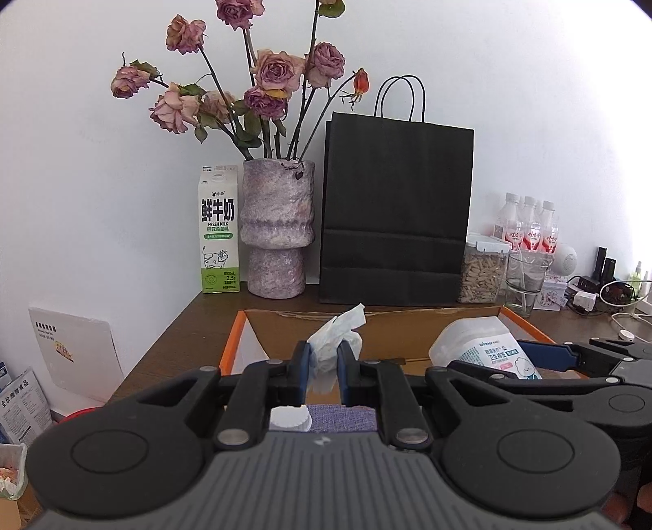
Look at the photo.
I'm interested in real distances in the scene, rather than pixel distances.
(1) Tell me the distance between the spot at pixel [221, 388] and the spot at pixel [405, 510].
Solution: About 6.7cm
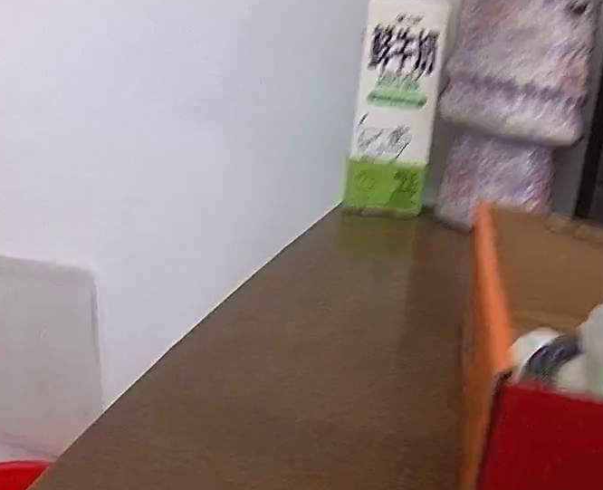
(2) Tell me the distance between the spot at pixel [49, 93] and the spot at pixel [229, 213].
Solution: About 30.4cm
